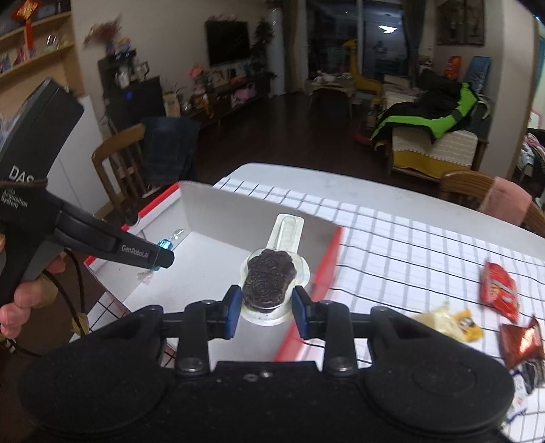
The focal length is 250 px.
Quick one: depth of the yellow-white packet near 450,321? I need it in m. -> That's 0.246 meters.
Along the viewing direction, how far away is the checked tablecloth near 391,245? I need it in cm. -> I'd say 40.6 centimeters.
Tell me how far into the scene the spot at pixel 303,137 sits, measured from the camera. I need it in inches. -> I'd estimate 99.6 inches.
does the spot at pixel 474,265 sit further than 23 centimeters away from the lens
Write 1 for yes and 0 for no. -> 1
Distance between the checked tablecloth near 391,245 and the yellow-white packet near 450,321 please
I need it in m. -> ~0.184 meters
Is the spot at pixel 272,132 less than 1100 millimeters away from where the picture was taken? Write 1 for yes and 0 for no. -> 0
